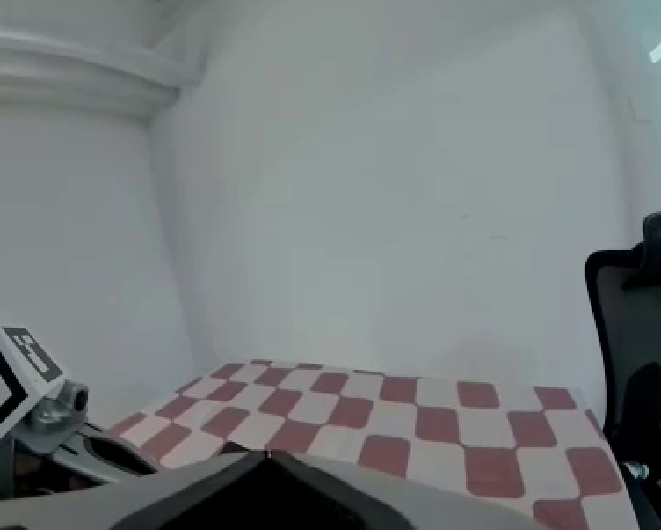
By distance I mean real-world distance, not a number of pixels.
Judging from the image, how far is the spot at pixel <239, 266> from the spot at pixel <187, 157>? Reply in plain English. The distance separating the spot at pixel <239, 266> and the spot at pixel <187, 157> is roughly 68.8 cm.
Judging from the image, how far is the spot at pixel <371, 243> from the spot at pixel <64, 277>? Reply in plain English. The distance separating the spot at pixel <371, 243> and the spot at pixel <64, 277> is roughly 140.8 cm.
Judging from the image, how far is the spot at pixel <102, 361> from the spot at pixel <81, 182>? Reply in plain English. The distance separating the spot at pixel <102, 361> and the spot at pixel <81, 182> is roughly 96.2 cm.
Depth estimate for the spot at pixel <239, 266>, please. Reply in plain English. The camera is separated from the spot at pixel <239, 266> by 128.1 cm.
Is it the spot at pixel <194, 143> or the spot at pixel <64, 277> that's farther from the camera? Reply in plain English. Seen from the camera, of the spot at pixel <194, 143> and the spot at pixel <64, 277> the further one is the spot at pixel <194, 143>.
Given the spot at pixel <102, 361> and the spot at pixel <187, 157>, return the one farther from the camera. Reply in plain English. Between the spot at pixel <102, 361> and the spot at pixel <187, 157>, the one lying at greater depth is the spot at pixel <187, 157>.
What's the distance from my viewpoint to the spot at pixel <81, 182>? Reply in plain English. The depth at the spot at pixel <81, 182> is 100.8 cm.
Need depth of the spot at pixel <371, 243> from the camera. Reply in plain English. Along the camera's viewing axis, the spot at pixel <371, 243> is 104.0 cm out.
